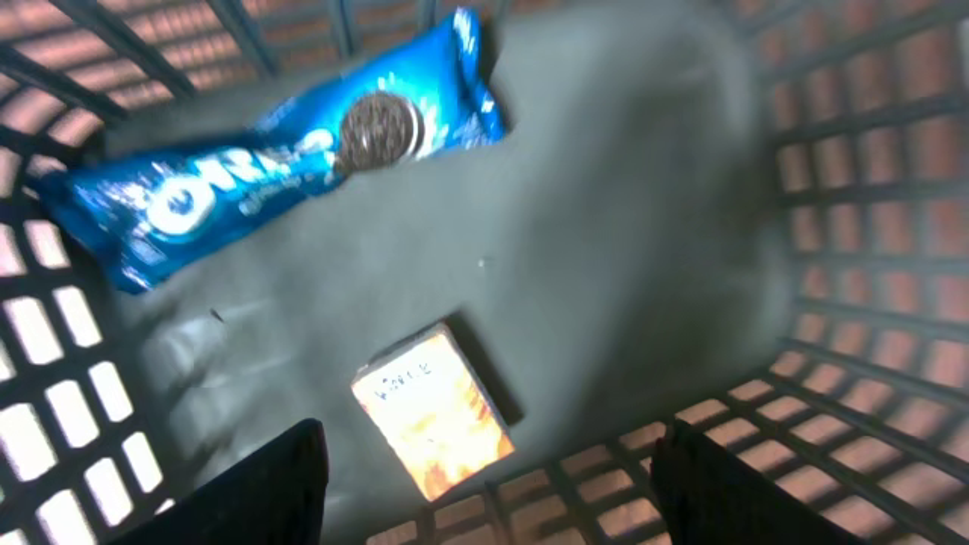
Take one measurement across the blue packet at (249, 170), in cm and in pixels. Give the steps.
Real span ≈ 18.8 cm
Edge pixels: (77, 239), (478, 80)
Span in the image = √((478 - 77)² + (239 - 80)²) = 431 px
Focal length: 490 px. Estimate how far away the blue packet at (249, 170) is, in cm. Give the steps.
Depth = focal length × real span / span in the image = 490 × 18.8 / 431 = 21.4 cm
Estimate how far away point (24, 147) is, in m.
0.185
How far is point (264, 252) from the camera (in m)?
0.245
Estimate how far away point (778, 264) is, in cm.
29.4
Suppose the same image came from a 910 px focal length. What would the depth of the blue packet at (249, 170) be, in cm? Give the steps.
Depth = focal length × real span / span in the image = 910 × 18.8 / 431 = 39.7 cm
